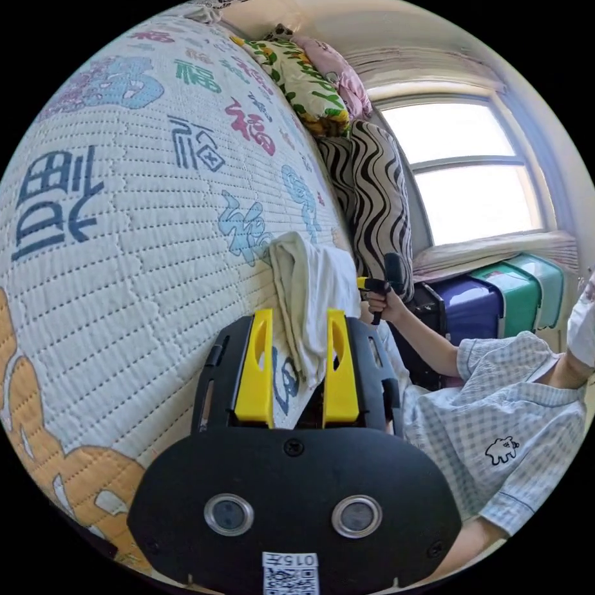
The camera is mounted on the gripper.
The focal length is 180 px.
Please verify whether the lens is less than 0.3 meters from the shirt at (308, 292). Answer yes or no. yes
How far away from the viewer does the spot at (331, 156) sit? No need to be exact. 0.82 meters
